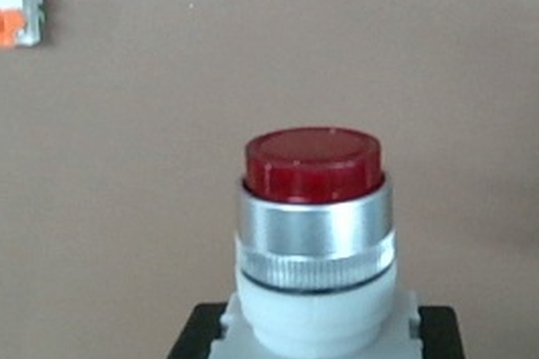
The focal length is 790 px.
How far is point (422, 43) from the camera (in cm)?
44.8
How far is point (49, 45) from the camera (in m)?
0.443
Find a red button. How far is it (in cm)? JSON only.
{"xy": [313, 167], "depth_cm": 12.6}
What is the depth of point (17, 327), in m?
0.479
